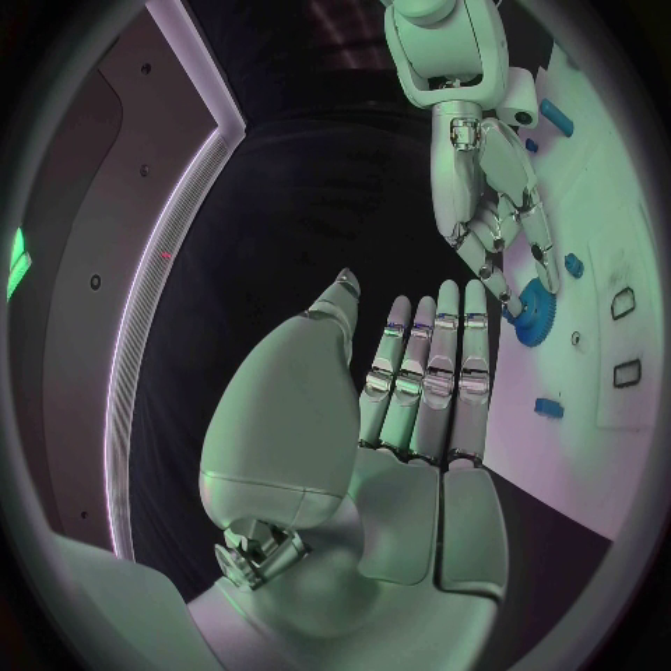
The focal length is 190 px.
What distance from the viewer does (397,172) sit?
0.683 metres

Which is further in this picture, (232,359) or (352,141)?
(352,141)

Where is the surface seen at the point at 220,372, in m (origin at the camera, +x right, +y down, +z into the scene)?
(-0.451, 0.110, 0.636)

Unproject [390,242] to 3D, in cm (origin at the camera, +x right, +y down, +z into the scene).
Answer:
(18.1, -26.2, 61.5)

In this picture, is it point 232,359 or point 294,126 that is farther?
point 294,126

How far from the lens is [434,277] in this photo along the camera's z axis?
0.554 meters

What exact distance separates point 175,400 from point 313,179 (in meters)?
1.034

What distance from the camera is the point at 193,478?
55.8 cm

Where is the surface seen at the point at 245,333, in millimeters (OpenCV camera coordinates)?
(-344, -9, 650)

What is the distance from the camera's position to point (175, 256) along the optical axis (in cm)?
88.7

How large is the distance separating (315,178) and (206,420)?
3.142 ft

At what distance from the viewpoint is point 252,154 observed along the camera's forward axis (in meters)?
0.955

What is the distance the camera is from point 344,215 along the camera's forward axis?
0.680 metres

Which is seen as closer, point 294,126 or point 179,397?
point 179,397

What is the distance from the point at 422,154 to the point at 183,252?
1366 mm

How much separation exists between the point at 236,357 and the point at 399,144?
1.066m

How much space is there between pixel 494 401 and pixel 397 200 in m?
0.676

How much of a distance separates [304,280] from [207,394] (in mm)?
520

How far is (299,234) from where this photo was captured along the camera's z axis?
702 mm

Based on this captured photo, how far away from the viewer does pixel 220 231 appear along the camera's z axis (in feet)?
2.697

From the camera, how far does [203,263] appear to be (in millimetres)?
794
